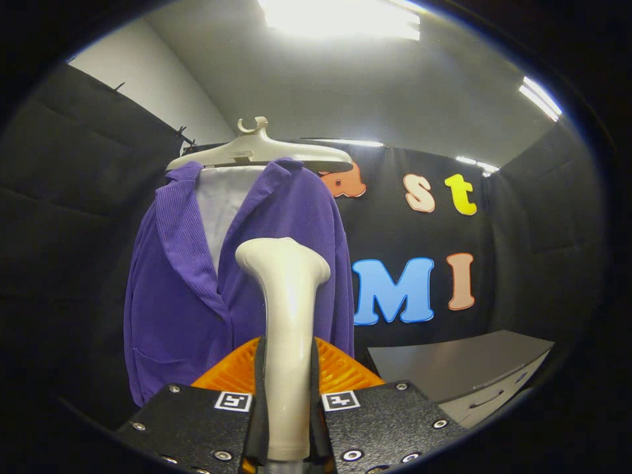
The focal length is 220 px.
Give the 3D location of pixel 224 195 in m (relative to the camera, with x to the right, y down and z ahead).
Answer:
(-0.144, -0.078, 0.319)

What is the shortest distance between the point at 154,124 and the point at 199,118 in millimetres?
1243

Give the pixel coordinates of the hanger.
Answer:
(260, 152)

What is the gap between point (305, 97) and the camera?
6.355 feet

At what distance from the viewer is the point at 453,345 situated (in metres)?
0.45

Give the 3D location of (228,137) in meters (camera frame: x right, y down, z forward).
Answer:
(-1.139, -1.594, 2.492)

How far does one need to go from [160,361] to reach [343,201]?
3.015 ft

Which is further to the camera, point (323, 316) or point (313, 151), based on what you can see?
point (313, 151)

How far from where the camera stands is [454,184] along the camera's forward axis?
3.229ft

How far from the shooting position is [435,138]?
2292 millimetres

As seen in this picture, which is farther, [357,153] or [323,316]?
[357,153]

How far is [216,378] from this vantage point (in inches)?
2.89

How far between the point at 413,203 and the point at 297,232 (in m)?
0.84

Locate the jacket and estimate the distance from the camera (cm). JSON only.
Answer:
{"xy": [182, 296], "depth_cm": 23.9}

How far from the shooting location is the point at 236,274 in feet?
0.87

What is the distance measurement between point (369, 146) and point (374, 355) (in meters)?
1.10

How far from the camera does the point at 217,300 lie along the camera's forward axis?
23.5 centimetres

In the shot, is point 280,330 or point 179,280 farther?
point 179,280

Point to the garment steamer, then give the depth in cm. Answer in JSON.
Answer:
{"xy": [287, 309], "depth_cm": 13.0}

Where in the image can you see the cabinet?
(464, 376)

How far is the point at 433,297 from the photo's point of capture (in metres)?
0.80
